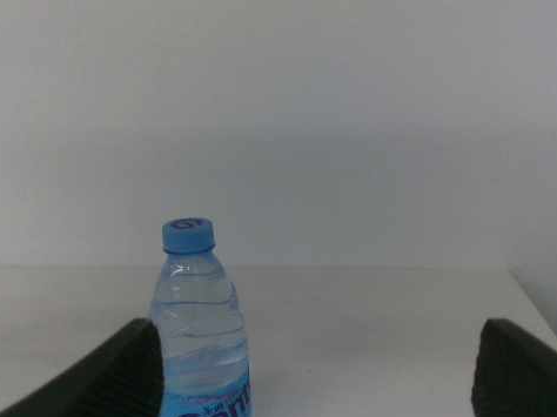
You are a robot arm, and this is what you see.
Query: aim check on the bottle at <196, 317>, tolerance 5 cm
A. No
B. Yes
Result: A
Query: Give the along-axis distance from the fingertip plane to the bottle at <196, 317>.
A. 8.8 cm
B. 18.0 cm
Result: B
